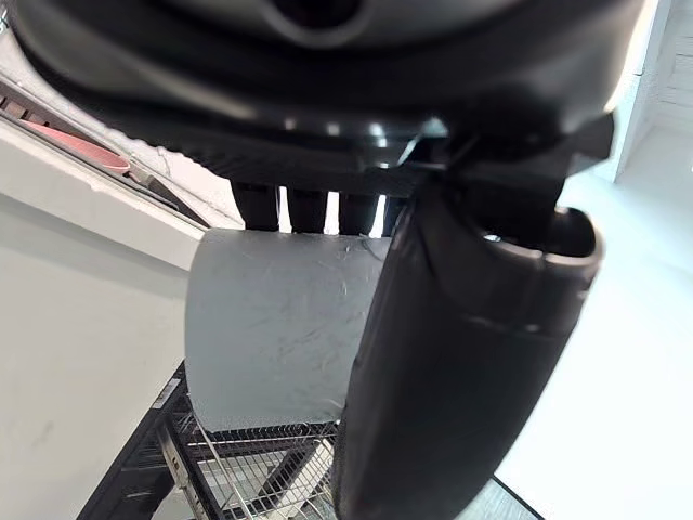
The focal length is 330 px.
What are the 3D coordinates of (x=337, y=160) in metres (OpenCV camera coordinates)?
(-0.004, -0.019, 0.057)

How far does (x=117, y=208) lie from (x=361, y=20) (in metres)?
0.39

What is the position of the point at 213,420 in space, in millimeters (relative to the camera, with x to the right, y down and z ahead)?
(-44, 44, 97)

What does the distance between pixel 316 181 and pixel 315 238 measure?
3.0 cm

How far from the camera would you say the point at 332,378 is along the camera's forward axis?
96 millimetres

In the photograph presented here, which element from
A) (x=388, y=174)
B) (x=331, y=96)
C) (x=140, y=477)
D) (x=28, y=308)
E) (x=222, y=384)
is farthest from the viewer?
(x=140, y=477)

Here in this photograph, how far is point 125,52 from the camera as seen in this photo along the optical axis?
45 millimetres

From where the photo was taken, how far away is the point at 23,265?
329 mm

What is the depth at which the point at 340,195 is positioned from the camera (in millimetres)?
105

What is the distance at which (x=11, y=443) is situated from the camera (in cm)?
41.0

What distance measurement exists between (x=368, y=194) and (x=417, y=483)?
2.90 inches

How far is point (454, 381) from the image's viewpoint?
0.206ft

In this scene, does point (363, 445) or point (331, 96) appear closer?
point (331, 96)

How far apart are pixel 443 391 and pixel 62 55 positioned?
0.08m

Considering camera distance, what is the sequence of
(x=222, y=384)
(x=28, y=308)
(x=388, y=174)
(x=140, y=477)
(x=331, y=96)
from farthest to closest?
(x=140, y=477) > (x=28, y=308) > (x=222, y=384) > (x=388, y=174) > (x=331, y=96)

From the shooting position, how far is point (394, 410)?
0.227 feet

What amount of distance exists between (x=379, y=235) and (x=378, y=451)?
0.07 meters

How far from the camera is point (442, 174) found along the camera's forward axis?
0.198 feet

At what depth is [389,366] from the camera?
0.224ft

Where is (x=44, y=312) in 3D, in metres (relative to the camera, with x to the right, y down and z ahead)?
(-0.359, 0.045, 0.369)

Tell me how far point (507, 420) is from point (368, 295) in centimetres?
4.8

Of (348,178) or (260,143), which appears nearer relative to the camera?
(260,143)

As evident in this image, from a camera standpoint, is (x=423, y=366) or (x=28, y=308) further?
(x=28, y=308)
